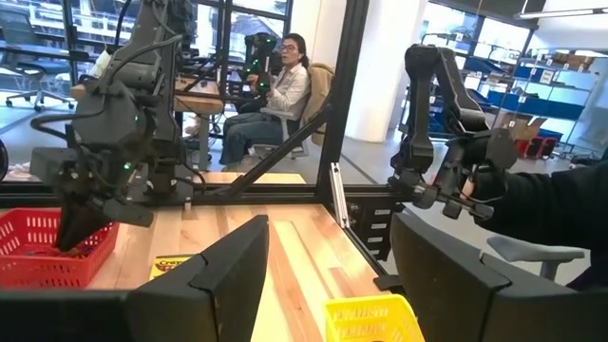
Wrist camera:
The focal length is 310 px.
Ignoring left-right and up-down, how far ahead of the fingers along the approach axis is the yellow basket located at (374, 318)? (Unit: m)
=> Close to 0.210m.
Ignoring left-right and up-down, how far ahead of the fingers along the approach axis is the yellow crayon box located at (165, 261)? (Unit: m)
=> Close to 0.294m.
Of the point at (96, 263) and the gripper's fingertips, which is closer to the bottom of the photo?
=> The point at (96, 263) is closer to the bottom edge than the gripper's fingertips.
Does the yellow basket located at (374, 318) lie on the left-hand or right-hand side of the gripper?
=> Right for the yellow basket located at (374, 318).
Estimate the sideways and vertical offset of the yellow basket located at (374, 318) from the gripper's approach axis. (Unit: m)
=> Move 0.077m right and 0.253m down.
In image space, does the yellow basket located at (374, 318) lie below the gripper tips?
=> Yes.
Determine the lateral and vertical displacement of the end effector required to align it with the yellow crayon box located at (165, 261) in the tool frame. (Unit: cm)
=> Go 22.5cm left and 22.9cm down.
